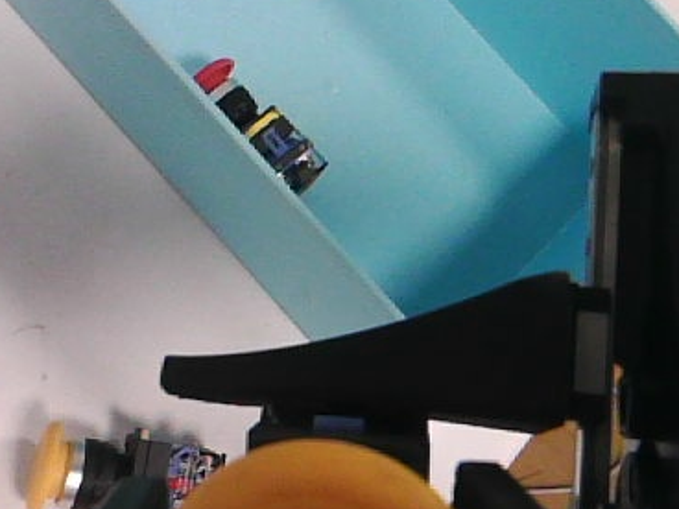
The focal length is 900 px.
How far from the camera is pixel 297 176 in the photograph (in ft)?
1.446

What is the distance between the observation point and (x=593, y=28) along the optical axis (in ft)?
1.518

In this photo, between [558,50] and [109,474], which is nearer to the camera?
[109,474]

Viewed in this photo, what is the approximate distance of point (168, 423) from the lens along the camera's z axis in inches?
16.50

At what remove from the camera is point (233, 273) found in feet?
1.481

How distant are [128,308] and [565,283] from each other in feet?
0.985

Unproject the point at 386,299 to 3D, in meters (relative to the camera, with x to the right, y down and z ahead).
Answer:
(0.018, 0.018, 0.355)

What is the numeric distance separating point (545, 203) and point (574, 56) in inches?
3.34

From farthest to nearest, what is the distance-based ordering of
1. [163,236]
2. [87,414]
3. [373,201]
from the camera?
1. [373,201]
2. [163,236]
3. [87,414]

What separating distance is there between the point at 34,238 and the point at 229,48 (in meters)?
0.145

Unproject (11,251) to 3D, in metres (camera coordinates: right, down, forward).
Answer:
(-0.151, -0.001, 0.417)

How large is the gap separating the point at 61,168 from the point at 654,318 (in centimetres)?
34.7

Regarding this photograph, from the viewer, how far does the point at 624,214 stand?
0.544 ft

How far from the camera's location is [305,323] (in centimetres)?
44.1

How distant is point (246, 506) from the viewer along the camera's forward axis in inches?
3.50

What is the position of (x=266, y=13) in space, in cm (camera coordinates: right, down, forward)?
(-4.0, -13.3, 49.5)

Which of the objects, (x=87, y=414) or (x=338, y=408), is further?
(x=87, y=414)

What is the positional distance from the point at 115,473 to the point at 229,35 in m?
0.236

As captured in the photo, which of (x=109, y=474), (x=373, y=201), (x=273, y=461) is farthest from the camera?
(x=373, y=201)

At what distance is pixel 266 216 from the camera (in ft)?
1.277

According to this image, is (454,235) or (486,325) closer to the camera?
(486,325)

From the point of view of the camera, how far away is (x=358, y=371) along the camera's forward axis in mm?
158
